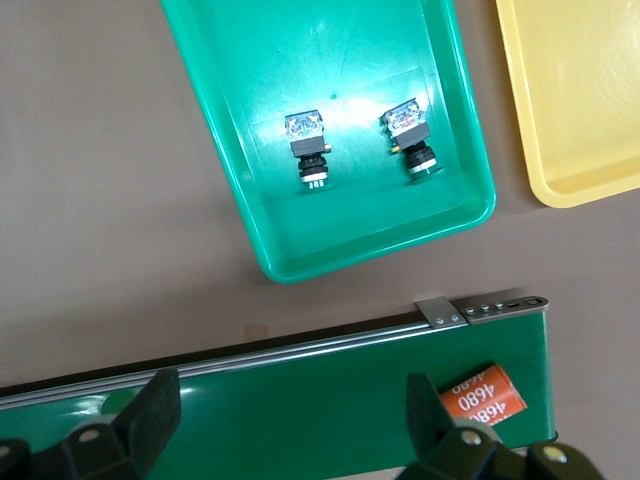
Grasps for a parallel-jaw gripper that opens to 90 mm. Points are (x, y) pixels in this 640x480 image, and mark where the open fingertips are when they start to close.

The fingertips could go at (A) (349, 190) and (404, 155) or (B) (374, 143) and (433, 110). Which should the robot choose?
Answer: B

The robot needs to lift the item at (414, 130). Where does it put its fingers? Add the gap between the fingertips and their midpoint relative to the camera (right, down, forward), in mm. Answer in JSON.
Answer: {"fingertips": [[379, 153], [435, 130]], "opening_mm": 60, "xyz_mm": [86, -101, 392]}

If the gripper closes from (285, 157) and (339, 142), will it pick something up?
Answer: Yes

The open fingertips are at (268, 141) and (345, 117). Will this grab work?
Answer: Yes

